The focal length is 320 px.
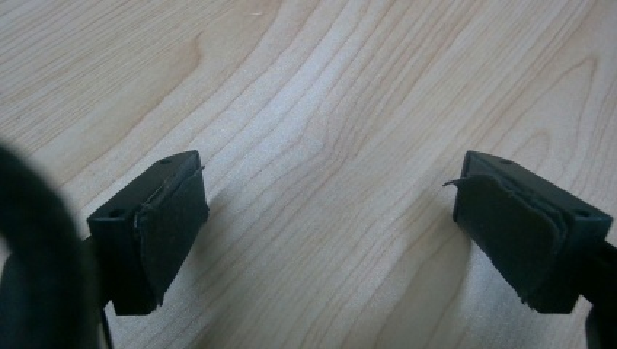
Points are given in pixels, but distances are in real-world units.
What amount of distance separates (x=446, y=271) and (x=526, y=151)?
5.5 cm

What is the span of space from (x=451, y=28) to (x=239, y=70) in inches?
3.74

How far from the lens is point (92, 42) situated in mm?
133

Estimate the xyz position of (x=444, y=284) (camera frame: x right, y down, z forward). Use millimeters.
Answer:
(40, 32, 93)

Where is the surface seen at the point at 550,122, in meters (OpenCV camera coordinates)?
(0.091, -0.020, 0.118)

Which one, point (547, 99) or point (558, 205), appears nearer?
point (558, 205)

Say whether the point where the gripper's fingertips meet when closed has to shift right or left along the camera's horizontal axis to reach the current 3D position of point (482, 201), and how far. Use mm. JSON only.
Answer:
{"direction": "right", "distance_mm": 34}

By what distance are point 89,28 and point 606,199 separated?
21.0 centimetres

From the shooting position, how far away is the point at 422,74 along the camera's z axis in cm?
12.7

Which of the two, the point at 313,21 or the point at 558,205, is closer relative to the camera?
the point at 558,205

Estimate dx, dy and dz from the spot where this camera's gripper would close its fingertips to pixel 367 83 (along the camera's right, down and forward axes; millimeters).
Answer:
(13, -38, 13)

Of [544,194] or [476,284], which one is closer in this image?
[544,194]

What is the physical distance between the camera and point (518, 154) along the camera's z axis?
0.368 ft

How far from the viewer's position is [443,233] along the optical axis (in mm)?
100

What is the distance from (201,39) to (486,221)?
0.126 m

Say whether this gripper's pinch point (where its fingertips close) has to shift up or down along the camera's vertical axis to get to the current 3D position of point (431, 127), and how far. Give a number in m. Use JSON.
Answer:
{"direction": "up", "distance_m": 0.020}

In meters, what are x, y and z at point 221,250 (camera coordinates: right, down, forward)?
(-0.027, 0.023, 0.097)

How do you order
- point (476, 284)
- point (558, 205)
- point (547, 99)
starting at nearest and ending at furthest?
point (558, 205)
point (476, 284)
point (547, 99)

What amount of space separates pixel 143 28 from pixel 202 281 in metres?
0.112

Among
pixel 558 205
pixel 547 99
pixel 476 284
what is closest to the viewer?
pixel 558 205

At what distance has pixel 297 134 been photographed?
0.377 ft

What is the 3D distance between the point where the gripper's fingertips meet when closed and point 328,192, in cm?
0.8

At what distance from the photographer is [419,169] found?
109 mm

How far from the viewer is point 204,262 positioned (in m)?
0.096

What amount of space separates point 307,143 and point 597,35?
0.456 ft

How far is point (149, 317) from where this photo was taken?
0.293ft

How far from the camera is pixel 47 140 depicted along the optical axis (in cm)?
11.3
